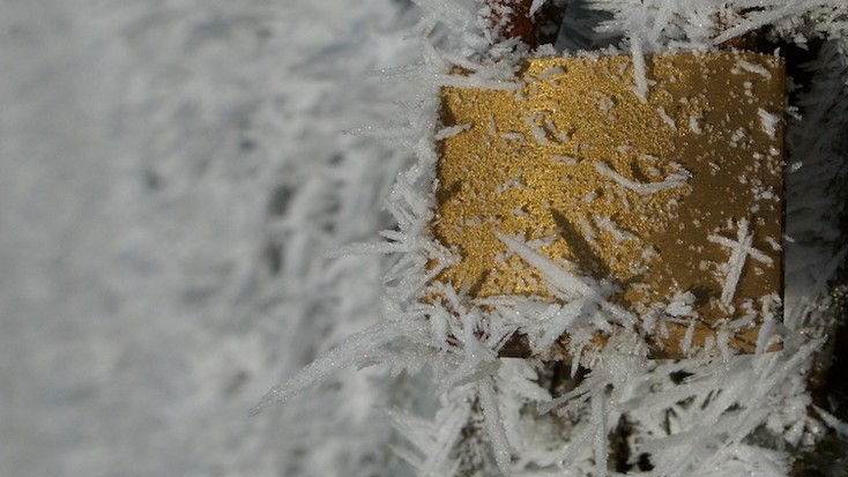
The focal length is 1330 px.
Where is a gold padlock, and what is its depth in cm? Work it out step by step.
Pixel: (611, 179)
Opposite edges: (483, 13), (774, 321)
Span in the image = sqrt((774 - 483)**2 + (321 - 13)**2) = 424 px
True span ~ 4.8 cm
Distance from the camera = focal length * true span / span in the image = 1330 * 4.8 / 424 = 15.1 cm
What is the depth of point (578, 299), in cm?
14.8
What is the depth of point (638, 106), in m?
0.15
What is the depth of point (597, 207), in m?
0.15
